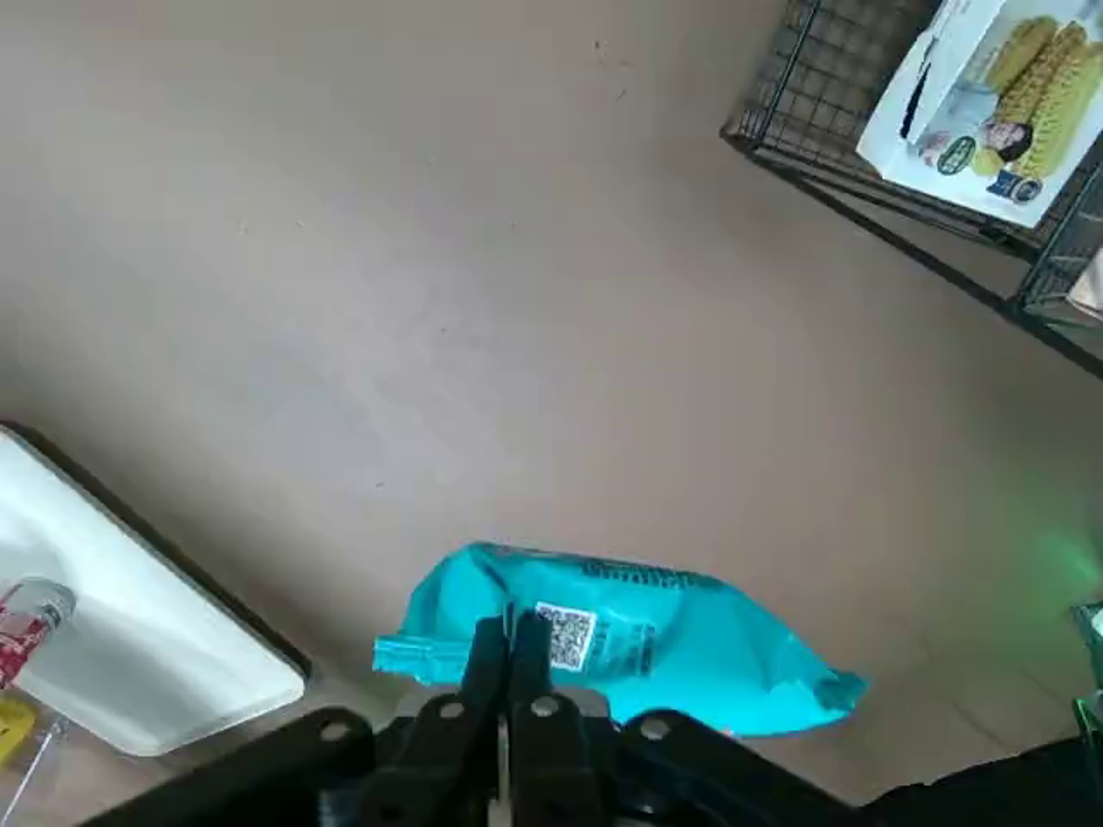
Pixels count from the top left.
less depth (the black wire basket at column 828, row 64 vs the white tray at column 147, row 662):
black wire basket
